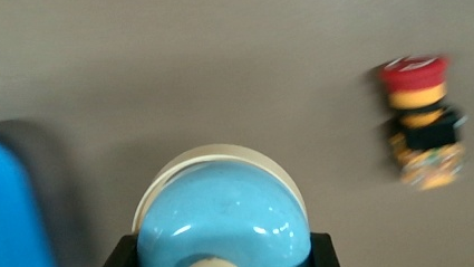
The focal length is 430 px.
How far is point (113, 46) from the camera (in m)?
0.273
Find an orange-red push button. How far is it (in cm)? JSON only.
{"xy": [418, 121], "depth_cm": 25.9}
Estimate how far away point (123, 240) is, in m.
0.149
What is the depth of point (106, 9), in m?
0.269
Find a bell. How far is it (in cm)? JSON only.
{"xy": [229, 217], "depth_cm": 12.8}
